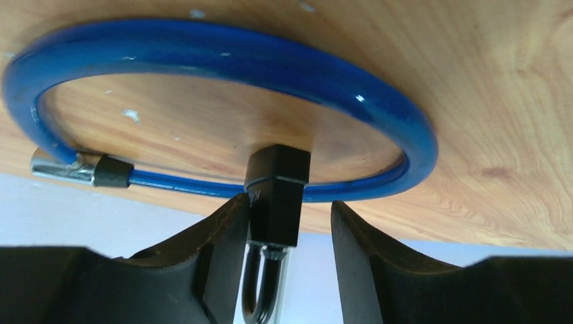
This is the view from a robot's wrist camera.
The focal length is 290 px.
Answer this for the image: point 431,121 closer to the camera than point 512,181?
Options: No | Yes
Yes
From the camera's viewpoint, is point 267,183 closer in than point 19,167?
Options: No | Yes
Yes
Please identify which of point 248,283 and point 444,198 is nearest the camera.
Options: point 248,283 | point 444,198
point 248,283
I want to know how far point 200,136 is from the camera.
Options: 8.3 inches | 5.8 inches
5.8 inches
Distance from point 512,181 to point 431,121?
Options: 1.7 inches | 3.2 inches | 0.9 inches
3.2 inches
